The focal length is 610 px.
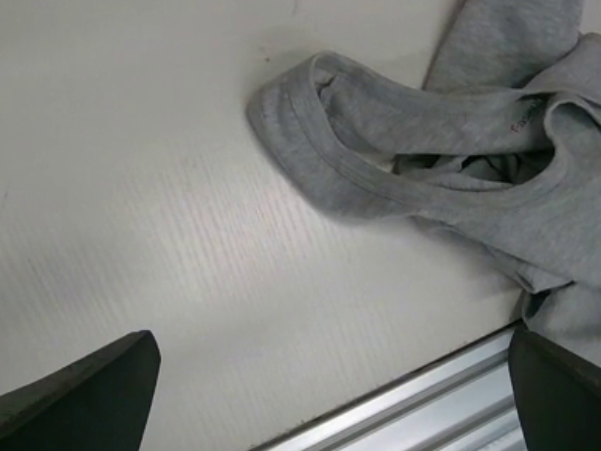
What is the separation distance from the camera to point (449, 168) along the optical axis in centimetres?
34.6

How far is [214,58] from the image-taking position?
34.5 cm

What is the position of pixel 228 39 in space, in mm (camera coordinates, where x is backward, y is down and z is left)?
(-348, -102, 39)

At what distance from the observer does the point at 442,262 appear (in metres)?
0.38

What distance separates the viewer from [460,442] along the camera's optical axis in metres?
0.37

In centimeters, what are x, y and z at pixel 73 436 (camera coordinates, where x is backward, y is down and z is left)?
(-10.4, 3.6, 3.9)

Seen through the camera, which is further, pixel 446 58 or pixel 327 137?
pixel 446 58

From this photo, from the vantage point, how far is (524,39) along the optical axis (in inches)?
14.79

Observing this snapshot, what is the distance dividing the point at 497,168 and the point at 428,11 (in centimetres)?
10.9

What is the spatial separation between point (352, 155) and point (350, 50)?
2.69 inches

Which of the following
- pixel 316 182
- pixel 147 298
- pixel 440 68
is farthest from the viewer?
pixel 440 68

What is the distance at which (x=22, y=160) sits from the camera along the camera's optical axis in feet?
1.03

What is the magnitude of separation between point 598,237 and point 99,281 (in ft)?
0.92

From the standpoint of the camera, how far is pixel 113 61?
330mm

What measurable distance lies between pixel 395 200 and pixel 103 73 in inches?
6.60

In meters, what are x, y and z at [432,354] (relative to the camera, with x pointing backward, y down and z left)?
(-0.370, 0.080, -0.083)

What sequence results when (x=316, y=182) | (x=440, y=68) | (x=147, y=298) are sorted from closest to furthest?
(x=147, y=298) → (x=316, y=182) → (x=440, y=68)

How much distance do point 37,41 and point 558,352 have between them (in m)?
0.30

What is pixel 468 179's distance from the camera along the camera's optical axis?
12.97 inches

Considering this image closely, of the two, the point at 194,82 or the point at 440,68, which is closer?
the point at 194,82

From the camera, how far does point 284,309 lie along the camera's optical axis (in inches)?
13.60

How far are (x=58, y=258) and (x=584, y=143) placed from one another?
11.74 inches

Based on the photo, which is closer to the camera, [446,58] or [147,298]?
[147,298]
